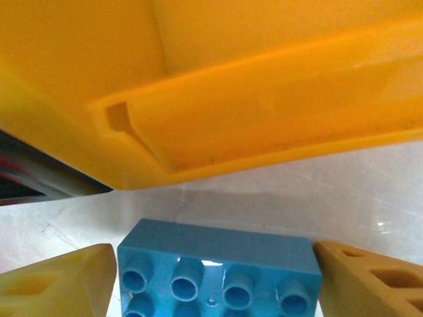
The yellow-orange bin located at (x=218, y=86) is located 7.1 cm from the end effector's fingertips.
